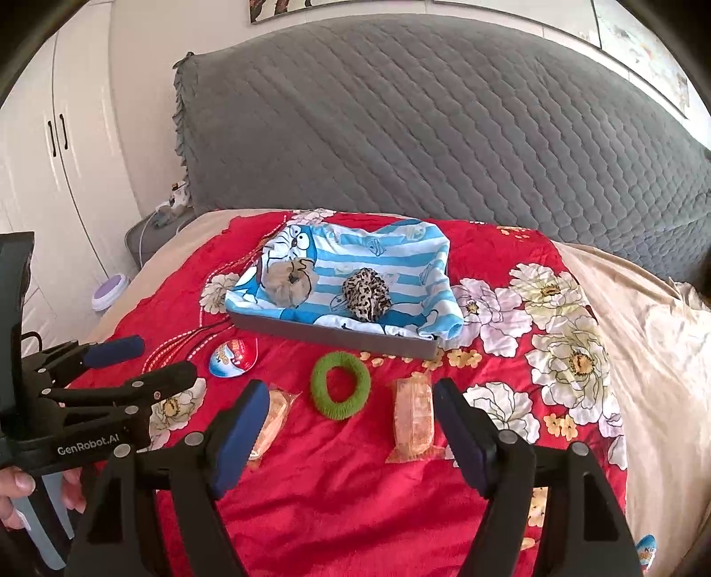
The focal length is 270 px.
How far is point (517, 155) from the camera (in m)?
0.495
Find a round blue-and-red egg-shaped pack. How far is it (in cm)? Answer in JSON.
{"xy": [233, 352], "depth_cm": 31.9}
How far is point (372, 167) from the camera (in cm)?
61.6
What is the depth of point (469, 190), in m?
0.586
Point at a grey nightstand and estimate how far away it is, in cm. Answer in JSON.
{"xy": [151, 235], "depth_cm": 84.2}
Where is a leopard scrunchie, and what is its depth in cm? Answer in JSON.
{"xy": [367, 294], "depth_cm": 34.8}
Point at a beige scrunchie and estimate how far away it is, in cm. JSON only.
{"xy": [288, 285], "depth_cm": 40.9}
